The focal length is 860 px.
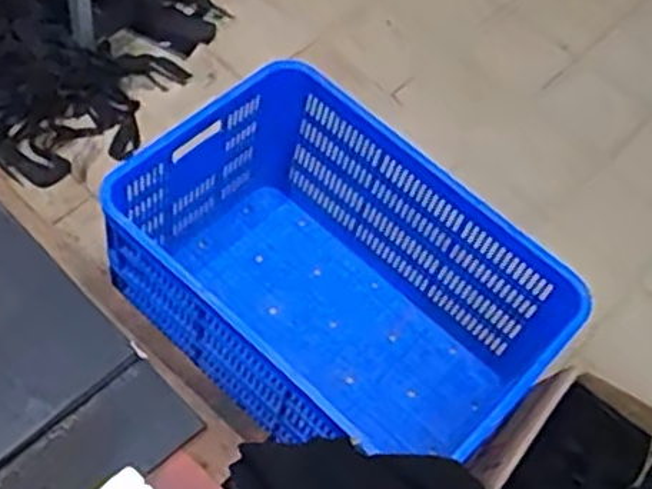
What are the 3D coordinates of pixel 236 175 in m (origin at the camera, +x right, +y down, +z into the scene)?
(-0.153, -0.117, 1.465)

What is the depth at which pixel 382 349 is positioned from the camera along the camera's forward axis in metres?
1.47

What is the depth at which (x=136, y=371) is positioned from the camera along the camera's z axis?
1241mm

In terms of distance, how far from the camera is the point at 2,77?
1590mm

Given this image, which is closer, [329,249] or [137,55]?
[329,249]

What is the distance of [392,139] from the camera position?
1315 millimetres

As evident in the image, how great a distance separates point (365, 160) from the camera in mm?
1387

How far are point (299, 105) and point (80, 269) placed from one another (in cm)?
44.0

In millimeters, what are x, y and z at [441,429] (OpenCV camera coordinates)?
(186, 302, 1399)

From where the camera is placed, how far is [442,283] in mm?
1424

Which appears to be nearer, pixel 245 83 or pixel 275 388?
pixel 275 388

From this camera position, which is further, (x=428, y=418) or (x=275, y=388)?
(x=428, y=418)

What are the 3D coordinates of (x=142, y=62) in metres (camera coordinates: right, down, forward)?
(-0.383, -0.377, 1.785)

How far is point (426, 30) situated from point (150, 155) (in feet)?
2.76

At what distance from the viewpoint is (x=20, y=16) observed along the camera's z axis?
1.65 metres

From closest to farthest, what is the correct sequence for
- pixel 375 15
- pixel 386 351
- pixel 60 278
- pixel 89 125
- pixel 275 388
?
pixel 275 388, pixel 60 278, pixel 386 351, pixel 89 125, pixel 375 15

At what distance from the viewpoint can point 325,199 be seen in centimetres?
154.4

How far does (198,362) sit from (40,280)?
27.4 cm

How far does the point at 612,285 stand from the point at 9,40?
121.9 centimetres

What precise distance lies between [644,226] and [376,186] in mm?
561

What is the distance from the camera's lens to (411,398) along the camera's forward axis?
4.684ft

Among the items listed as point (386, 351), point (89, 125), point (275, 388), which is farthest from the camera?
point (89, 125)

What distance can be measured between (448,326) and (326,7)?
828mm
